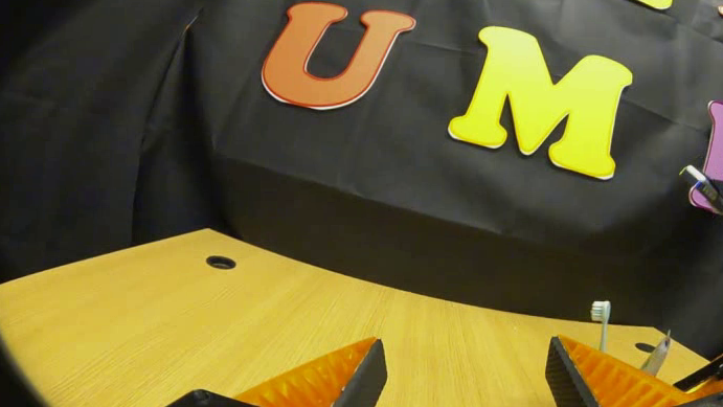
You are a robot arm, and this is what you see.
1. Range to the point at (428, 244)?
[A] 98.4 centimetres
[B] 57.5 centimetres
B
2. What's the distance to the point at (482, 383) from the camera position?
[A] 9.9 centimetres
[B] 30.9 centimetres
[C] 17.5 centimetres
B
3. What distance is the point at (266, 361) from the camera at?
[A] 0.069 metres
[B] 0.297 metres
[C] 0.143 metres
B
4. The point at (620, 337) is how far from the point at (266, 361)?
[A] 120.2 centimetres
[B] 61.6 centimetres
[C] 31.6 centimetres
B
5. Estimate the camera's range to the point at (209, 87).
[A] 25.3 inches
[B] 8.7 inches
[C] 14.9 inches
A
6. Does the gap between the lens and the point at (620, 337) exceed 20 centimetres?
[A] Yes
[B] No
A
